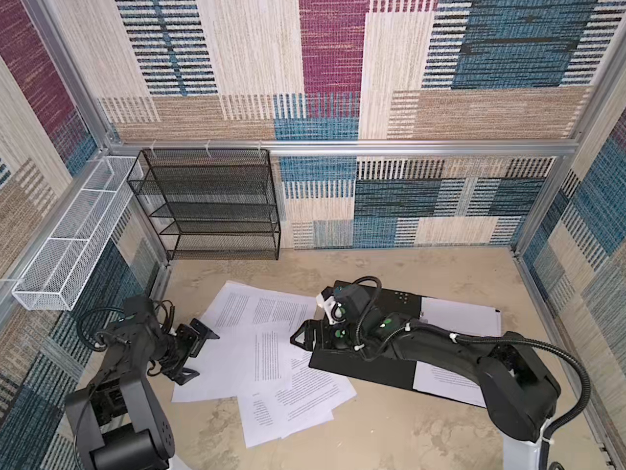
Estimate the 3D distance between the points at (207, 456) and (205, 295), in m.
0.482
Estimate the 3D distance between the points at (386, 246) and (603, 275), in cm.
60.7
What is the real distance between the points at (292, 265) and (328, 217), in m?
0.193
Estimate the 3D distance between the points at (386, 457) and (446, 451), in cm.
13.6
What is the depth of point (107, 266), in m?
0.964
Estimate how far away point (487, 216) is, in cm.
118.1
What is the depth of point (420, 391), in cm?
91.4
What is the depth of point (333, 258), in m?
1.219
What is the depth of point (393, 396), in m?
0.917
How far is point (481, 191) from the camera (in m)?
1.115
